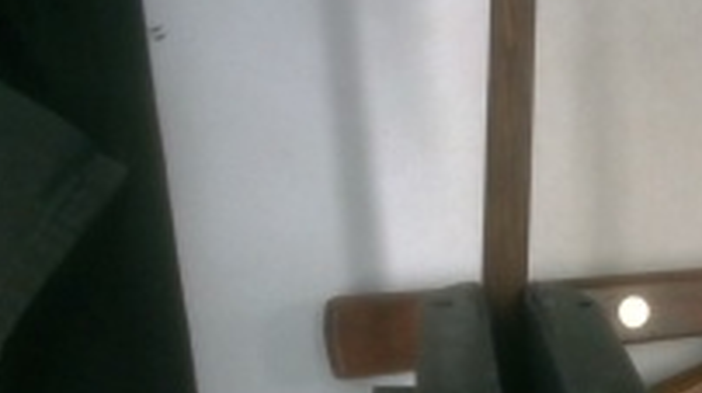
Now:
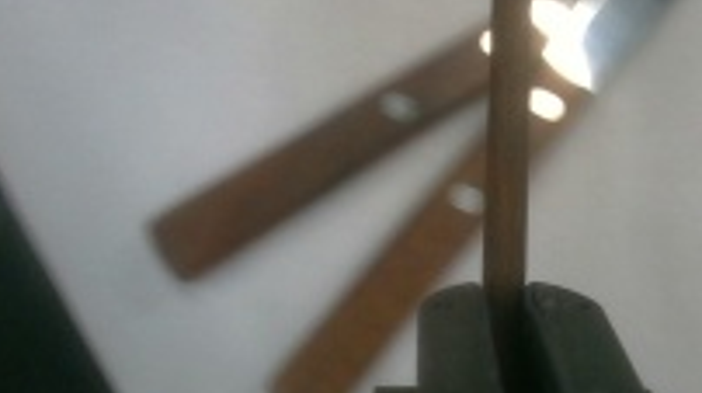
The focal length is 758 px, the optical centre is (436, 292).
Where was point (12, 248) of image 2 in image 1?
[123, 228]
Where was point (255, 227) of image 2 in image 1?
hidden
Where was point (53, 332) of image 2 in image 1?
[136, 334]
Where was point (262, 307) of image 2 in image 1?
out of view
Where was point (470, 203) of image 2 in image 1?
out of view
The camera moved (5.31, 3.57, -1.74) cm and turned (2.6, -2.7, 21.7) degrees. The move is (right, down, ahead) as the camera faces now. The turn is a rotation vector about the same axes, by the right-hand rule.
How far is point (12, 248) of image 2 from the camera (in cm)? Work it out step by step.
Same point in image 1: (123, 228)
Lens distortion: small
Without the rotation = (123, 228) rotated by (-2.6, 2.7, -21.7) degrees = (168, 374)
Shift in x = 168 - 12 = 156 px
Pixels from centre = 168 - 436 = -268 px
Depth = (focal length * move right - pixels from centre * move ahead) / shift = (758 * 5.31 - (-268) * (-1.74)) / 156 = (4024.98 - 466.32) / 156 = 3558.66 / 156 = 22.8 cm
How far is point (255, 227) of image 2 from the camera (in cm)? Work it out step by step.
Same point in image 1: hidden, so can't triangulate
Estimated depth ~ 16.5 cm
